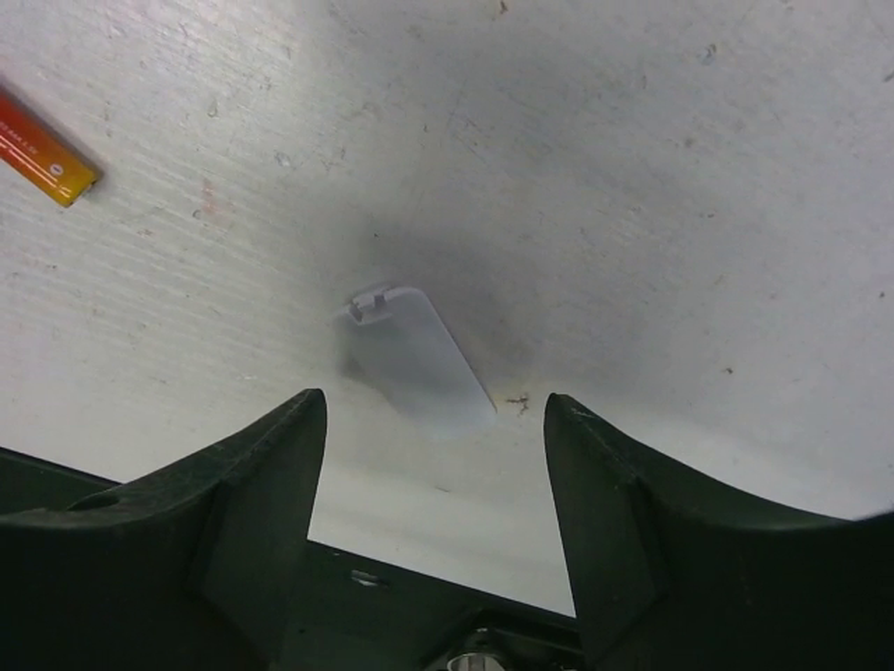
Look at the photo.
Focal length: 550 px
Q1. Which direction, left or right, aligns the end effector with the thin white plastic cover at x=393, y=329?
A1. left

